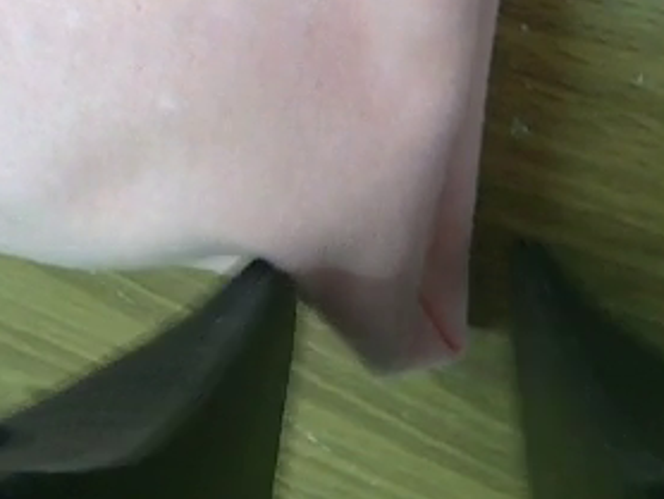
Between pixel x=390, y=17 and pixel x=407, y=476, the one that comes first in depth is pixel x=390, y=17.
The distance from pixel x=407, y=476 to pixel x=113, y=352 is 0.07 m.
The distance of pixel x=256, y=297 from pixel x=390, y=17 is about 0.04 m.
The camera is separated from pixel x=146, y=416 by 0.08 m.
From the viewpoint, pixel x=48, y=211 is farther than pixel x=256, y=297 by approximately 0.04 m.
